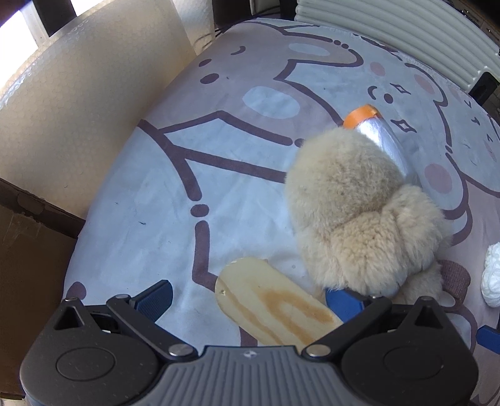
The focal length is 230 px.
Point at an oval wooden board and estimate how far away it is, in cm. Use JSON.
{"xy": [254, 295], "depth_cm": 14.4}
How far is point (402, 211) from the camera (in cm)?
10.9
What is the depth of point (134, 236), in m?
0.18
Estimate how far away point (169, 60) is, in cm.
26.0
